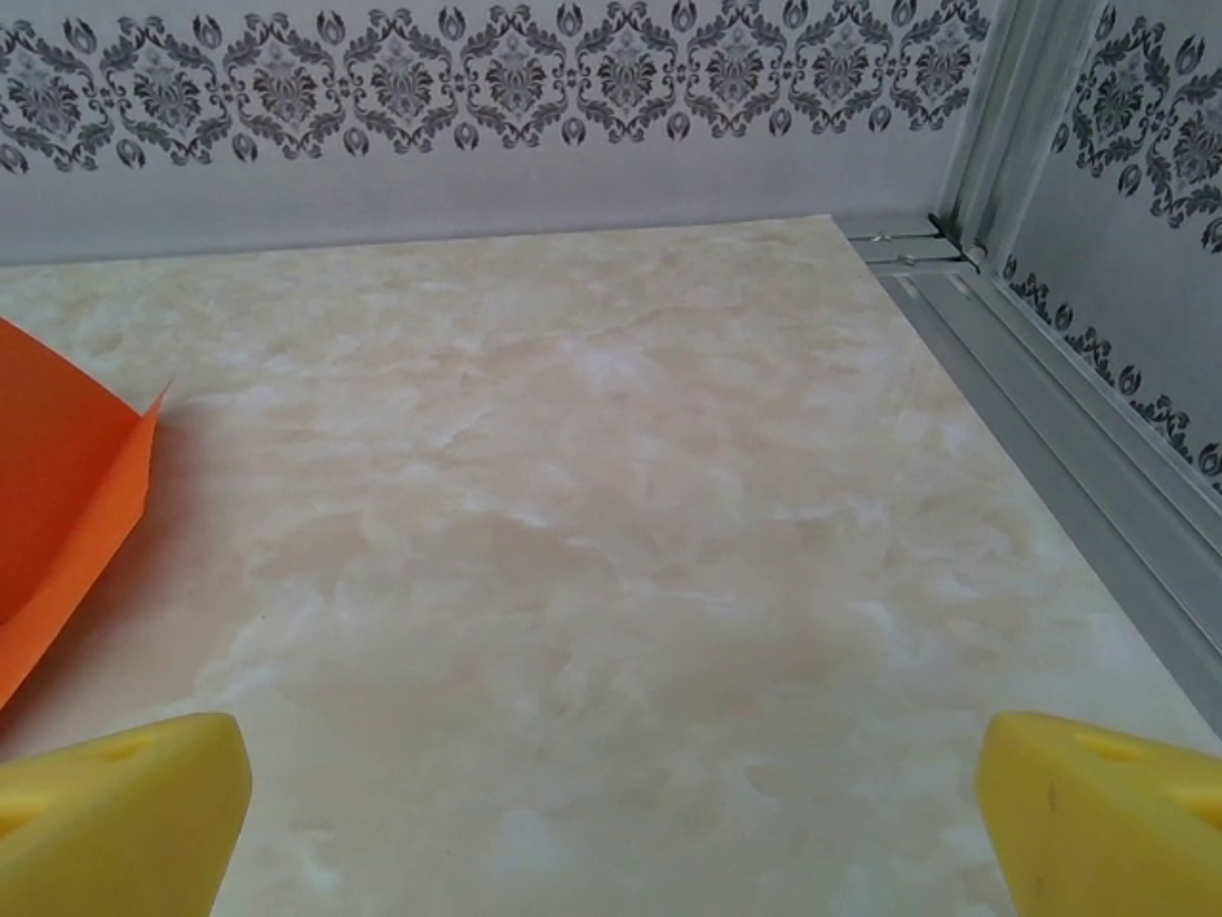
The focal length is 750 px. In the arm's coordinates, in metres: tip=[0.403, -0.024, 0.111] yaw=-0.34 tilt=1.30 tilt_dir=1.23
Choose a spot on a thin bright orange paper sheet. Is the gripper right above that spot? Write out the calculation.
Thin bright orange paper sheet: at (65, 545)
Where the gripper would land: below the image
Error right in the image ≈ -0.179 m
Error up in the image ≈ 0.122 m
Image right, in the arm's axes = (cos(yaw), sin(yaw)) = (cos(-0.34), sin(-0.34)) = (0.943, -0.333)
Image up, in the arm's axes = (-sin(yaw), cos(yaw)) = (0.333, 0.943)
Move = error right × image right + error up × image up = -0.179 × (0.943, -0.333) + 0.122 × (0.333, 0.943) = (-0.128, 0.175) m
Goal = tip + move = (0.403, -0.024) + (-0.128, 0.175) = (0.275, 0.151) m
Distance to move = √((-0.128)² + 0.175²) = 0.217 m
Lined up (within 0.02 m)? 0.217 ≥ 0.02, so no
